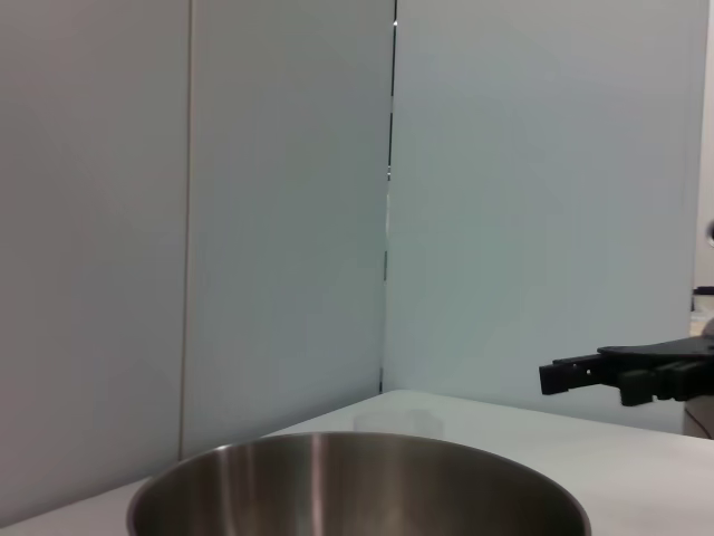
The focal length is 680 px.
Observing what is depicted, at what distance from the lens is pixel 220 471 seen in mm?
397

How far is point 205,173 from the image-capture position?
651 millimetres

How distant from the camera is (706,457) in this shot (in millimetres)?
705

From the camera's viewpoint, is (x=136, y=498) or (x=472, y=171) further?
(x=472, y=171)

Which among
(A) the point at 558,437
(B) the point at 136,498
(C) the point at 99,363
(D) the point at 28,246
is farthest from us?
(A) the point at 558,437

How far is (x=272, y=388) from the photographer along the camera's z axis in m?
0.762

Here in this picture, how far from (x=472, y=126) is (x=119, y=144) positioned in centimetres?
48.0

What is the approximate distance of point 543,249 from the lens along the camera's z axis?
2.784ft

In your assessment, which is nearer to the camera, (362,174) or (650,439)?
(650,439)

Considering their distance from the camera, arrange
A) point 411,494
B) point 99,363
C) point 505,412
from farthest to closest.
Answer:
point 505,412, point 99,363, point 411,494

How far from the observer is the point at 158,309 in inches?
24.16

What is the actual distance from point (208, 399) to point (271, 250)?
173 millimetres

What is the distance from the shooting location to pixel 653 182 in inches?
30.79

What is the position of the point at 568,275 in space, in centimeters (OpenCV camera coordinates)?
(26.8, 0.5, 83.6)

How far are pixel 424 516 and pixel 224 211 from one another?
1.231ft

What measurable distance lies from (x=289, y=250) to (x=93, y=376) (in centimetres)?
27.7

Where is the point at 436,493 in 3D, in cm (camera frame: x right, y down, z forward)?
(5.3, 13.5, 41.6)

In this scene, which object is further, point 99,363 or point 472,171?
point 472,171

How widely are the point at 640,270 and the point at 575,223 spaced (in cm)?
9.2

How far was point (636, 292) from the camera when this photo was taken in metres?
0.799

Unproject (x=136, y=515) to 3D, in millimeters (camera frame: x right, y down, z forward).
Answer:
(-100, 115, 323)

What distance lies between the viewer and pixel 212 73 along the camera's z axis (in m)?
0.649

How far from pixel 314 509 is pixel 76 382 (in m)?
0.241
